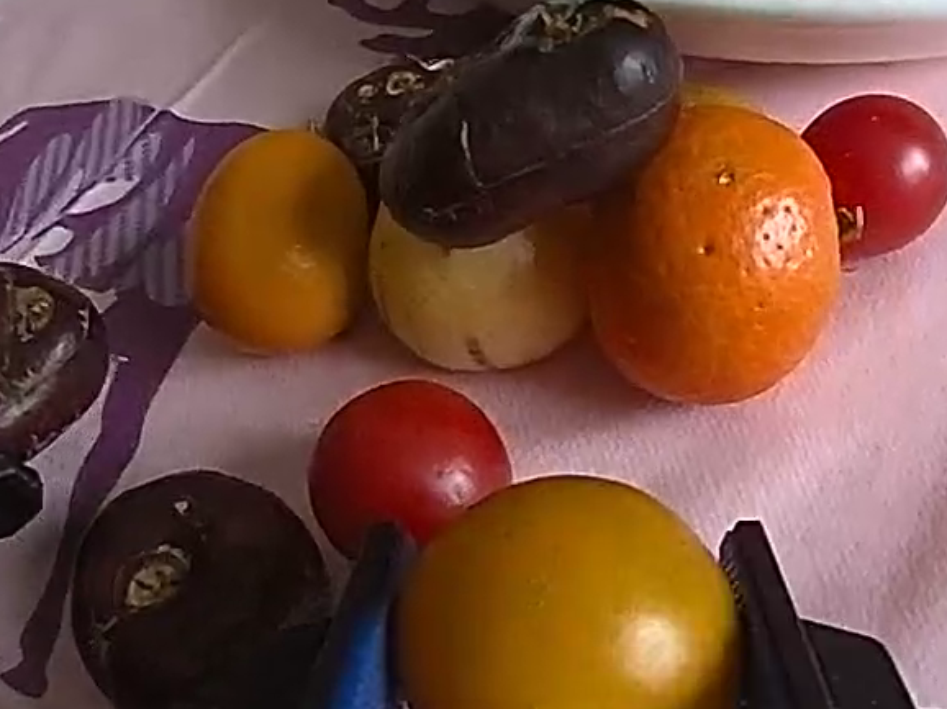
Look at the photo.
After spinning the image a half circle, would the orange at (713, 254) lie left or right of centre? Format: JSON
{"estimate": "left"}
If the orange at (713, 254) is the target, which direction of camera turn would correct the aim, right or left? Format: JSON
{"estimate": "right"}
